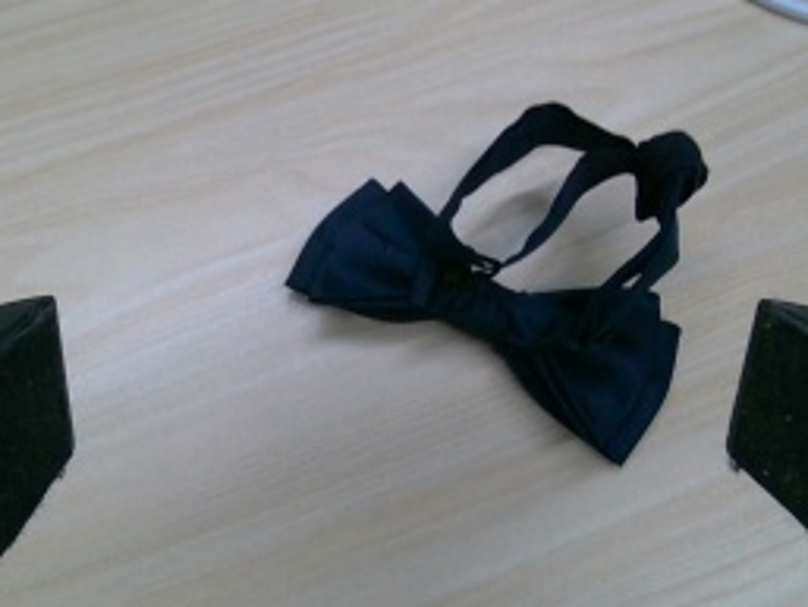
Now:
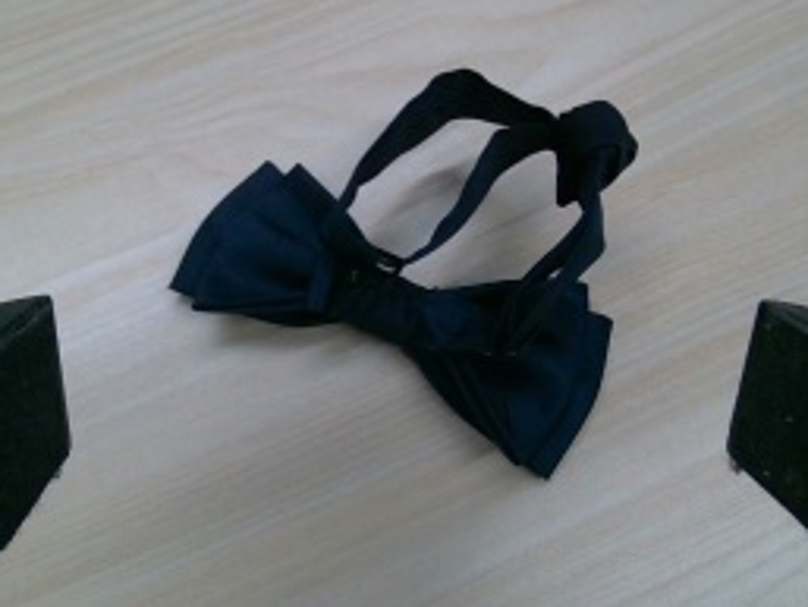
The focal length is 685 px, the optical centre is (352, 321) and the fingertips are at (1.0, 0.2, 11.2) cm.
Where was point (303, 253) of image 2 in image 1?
[406, 257]
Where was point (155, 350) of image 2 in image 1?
[269, 339]
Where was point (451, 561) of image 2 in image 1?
[529, 536]
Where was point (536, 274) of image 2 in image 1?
[614, 282]
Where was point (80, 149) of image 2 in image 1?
[206, 163]
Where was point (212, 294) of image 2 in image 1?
[326, 290]
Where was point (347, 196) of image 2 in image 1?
[451, 207]
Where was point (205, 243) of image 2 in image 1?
[319, 247]
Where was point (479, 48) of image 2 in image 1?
[559, 87]
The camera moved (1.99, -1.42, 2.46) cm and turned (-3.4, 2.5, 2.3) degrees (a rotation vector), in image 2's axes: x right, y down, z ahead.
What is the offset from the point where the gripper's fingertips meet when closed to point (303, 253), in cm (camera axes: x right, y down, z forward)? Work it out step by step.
Same point in image 1: (406, 257)
Lens distortion: small
Without the rotation = (406, 257) rotated by (3.4, -2.5, -2.3) degrees = (373, 214)
Shift in x = 373 - 303 = 70 px
Pixels from centre = 373 - 352 = 21 px
Depth = (focal length × move right - pixels from centre × move ahead) / shift = (685 × 1.99 - 21 × 2.46) / 70 = (1363.15 - 51.66) / 70 = 1311.49 / 70 = 18.7 cm
Right of the camera = (x - centre x) × depth / focal length = (303 - 352) × 18.7 / 685 = -1.3 cm
Down from the camera = (y - centre y) × depth / focal length = (253 - 321) × 18.7 / 685 = -1.9 cm
Offset = (right, down, depth) - fingertips = (-1.3, -1.9, 18.7) - (1.0, 0.2, 11.2) = (-2.3, -2.1, 7.5) cm
Between the fingers? no
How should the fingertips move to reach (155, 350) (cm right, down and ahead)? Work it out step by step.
Same point in image 1: (269, 339)
Lens distortion: small
Without the rotation = (269, 339) rotated by (3.4, -2.5, -2.3) degrees = (238, 302)
Shift in x = 238 - 155 = 83 px
Pixels from centre = 238 - 352 = -114 px
Depth = (focal length × move right - pixels from centre × move ahead) / shift = (685 × 1.99 - (-114) × 2.46) / 83 = (1363.15 - (-280.44)) / 83 = 1643.59 / 83 = 19.8 cm
Right of the camera = (x - centre x) × depth / focal length = (155 - 352) × 19.8 / 685 = -5.7 cm
Down from the camera = (y - centre y) × depth / focal length = (350 - 321) × 19.8 / 685 = 0.8 cm
Offset = (right, down, depth) - fingertips = (-5.7, 0.8, 19.8) - (1.0, 0.2, 11.2) = (-6.7, 0.6, 8.6) cm
Between the fingers? no
